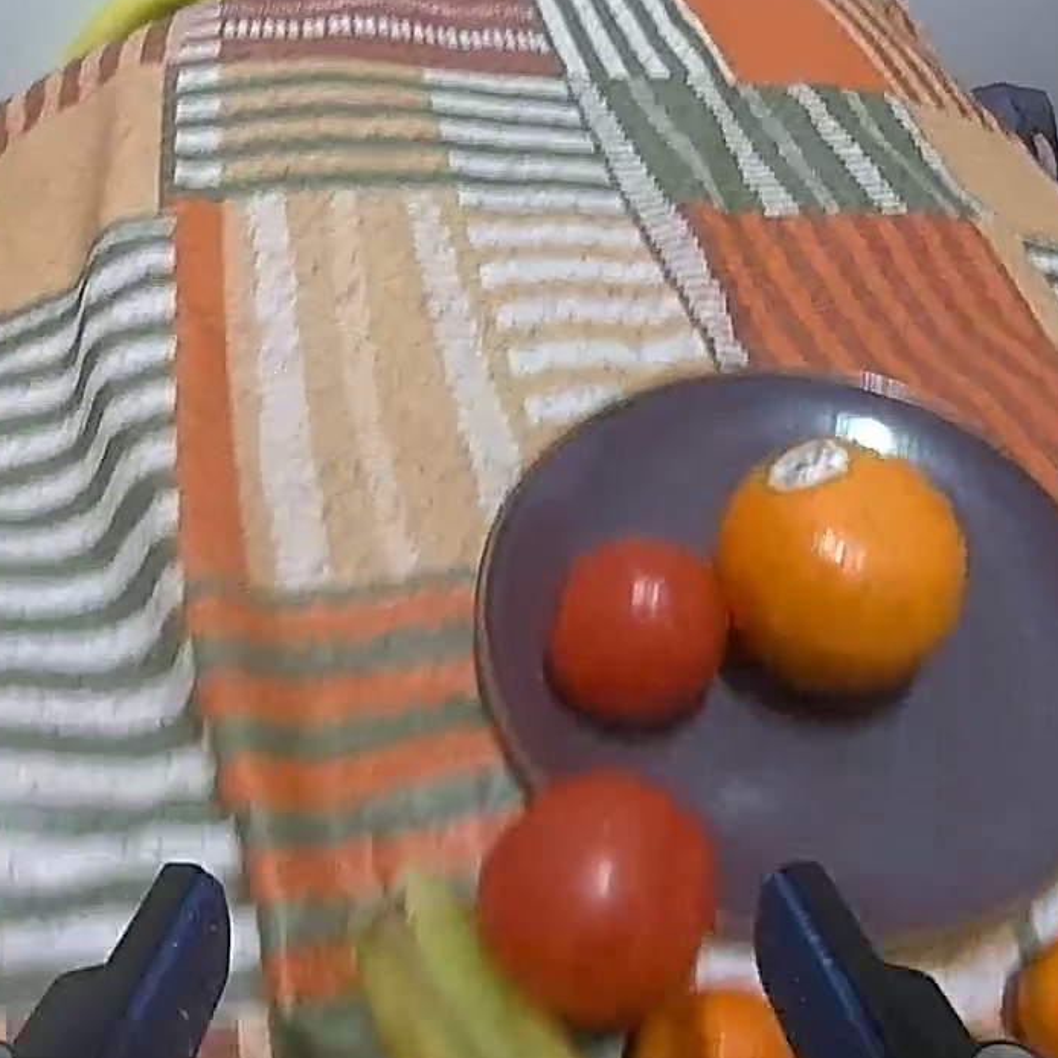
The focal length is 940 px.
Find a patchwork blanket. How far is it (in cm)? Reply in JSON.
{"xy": [343, 342], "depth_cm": 31.8}
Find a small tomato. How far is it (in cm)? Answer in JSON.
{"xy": [636, 628], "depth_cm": 22.0}
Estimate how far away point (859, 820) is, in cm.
22.5
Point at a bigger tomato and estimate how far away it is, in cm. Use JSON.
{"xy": [595, 898], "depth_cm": 16.6}
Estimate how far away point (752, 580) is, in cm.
22.4
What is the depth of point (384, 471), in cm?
29.2
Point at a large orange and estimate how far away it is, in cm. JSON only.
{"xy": [842, 575], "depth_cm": 21.2}
